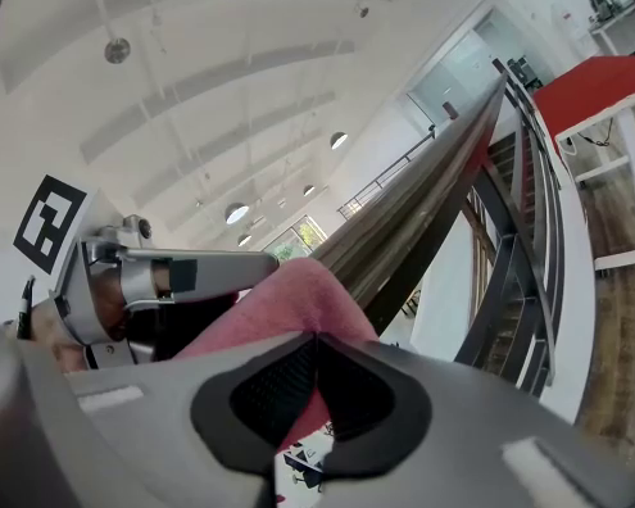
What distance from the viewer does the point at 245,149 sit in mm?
3403

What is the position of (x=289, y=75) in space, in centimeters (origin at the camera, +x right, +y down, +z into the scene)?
(-47.6, -303.5, 250.6)

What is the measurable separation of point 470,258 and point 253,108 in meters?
4.010

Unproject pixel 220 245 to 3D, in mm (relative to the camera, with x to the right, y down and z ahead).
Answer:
(-2924, -225, 5427)

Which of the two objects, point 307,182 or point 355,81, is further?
point 307,182

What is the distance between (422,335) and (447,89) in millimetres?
5149

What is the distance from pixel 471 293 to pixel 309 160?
5.299 meters

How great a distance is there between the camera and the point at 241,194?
4.637 m

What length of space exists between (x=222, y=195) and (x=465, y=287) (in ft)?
15.813

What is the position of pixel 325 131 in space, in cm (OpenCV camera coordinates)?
(21.7, -329.9, 463.4)

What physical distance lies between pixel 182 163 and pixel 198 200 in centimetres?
93.4

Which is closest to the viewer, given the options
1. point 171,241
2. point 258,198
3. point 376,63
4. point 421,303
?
point 421,303

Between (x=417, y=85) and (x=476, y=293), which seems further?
(x=417, y=85)

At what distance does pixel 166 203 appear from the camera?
2994 mm

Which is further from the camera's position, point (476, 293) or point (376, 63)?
point (376, 63)

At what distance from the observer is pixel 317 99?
134.54 inches

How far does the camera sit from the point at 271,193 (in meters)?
5.804

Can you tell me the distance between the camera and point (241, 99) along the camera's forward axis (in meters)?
2.399

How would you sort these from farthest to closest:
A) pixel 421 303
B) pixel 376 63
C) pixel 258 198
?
1. pixel 258 198
2. pixel 376 63
3. pixel 421 303

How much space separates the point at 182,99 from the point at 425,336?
3990mm

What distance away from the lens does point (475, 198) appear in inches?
85.78

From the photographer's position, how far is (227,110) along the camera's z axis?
2.415 metres

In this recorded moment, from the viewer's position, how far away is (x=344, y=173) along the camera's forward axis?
230.71 inches
